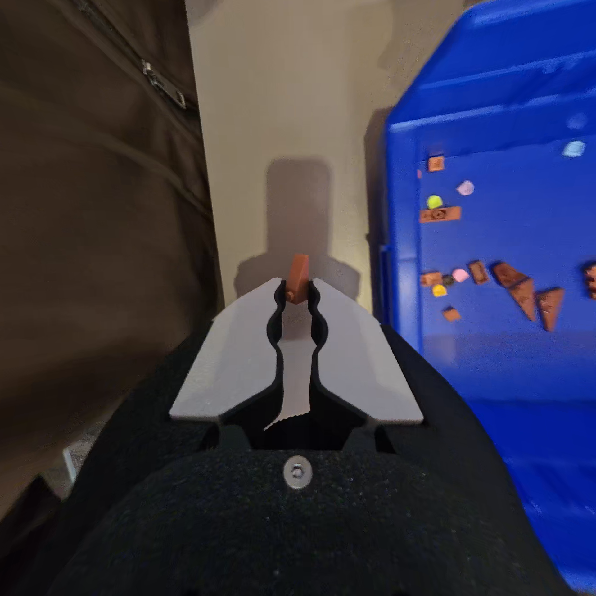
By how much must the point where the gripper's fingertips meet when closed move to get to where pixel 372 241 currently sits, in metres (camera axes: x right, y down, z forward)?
(0.057, -0.034, 0.045)

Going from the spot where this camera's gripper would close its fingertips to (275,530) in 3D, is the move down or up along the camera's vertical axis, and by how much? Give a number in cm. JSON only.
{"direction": "down", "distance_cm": 4.8}

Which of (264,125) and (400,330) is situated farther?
(264,125)

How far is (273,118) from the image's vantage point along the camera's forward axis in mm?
183

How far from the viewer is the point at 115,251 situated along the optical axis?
0.144 m

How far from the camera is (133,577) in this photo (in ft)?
0.123

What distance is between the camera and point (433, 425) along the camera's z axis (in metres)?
0.063

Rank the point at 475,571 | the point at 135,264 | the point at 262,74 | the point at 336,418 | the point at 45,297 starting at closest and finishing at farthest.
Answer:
the point at 475,571
the point at 336,418
the point at 45,297
the point at 135,264
the point at 262,74

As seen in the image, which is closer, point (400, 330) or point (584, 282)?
point (400, 330)

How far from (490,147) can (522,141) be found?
0.055 ft

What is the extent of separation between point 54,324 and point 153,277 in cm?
5.7

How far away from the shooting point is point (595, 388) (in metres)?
0.183

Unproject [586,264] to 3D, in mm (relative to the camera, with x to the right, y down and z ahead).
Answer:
(195, -22, 169)

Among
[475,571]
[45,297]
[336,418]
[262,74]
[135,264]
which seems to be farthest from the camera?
[262,74]

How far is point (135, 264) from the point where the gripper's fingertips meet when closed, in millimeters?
102

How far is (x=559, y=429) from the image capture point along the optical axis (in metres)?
0.170

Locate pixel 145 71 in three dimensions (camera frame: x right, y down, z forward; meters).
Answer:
(-0.096, -0.142, 0.157)

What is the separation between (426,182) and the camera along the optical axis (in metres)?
0.174

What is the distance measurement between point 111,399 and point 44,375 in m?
0.044

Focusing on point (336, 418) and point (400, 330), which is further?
point (400, 330)

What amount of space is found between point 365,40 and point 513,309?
0.212 m

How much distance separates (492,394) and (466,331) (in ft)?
0.181

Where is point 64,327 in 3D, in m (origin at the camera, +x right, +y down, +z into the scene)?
(-0.115, 0.015, 0.123)

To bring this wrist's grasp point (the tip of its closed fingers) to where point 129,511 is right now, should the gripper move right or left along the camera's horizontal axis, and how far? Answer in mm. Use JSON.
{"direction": "left", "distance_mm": 29}

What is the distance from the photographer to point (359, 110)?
0.569 feet

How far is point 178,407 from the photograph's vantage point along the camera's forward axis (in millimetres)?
65

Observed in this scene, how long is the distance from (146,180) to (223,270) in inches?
3.17
